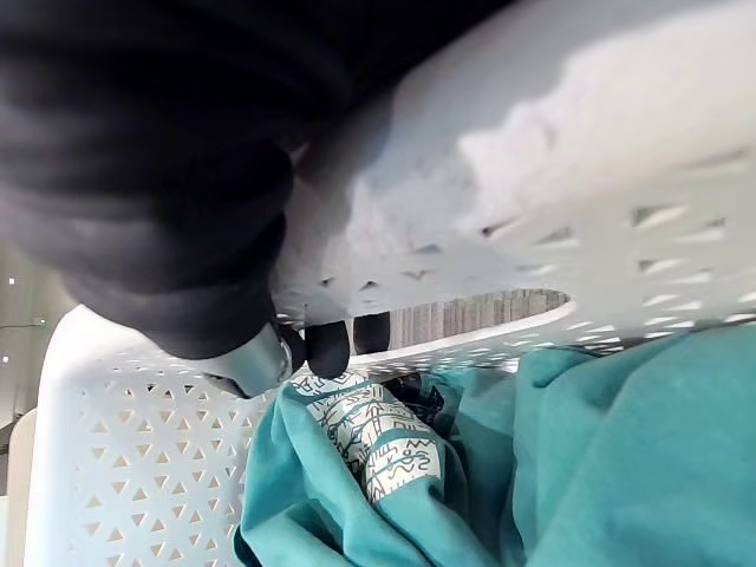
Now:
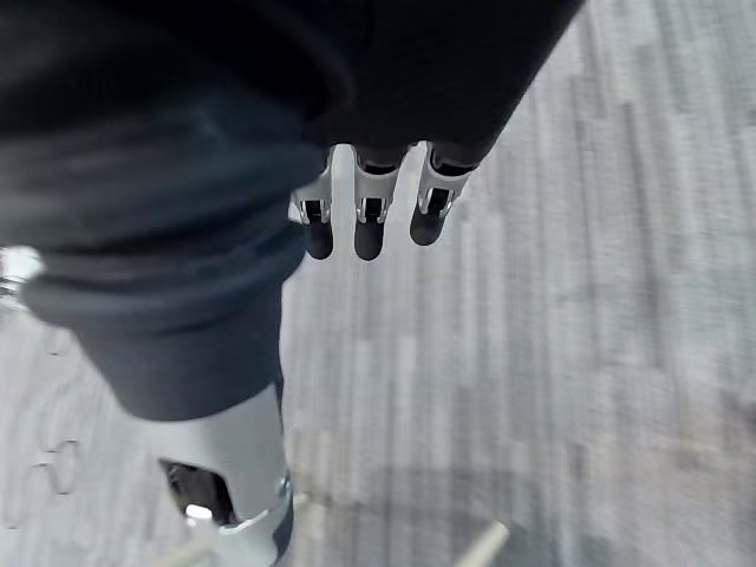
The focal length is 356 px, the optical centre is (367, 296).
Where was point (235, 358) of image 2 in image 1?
on the gripper
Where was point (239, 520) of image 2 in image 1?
moved
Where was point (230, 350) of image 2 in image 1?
on the gripper
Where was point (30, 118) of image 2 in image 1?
on the gripper
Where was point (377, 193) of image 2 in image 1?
moved
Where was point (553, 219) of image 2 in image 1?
out of view
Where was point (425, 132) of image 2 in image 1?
on the gripper
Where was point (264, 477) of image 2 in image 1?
on the gripper
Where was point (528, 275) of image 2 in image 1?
out of view
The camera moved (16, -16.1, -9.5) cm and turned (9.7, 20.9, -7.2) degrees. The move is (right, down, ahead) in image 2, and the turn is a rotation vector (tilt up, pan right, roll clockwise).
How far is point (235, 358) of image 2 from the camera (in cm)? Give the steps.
Same point in image 1: it moves with the camera, so can't triangulate
Estimated depth ≈ 6.5 cm
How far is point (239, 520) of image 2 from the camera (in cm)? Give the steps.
Same point in image 1: it moved, so can't triangulate
Estimated depth ≈ 7.5 cm
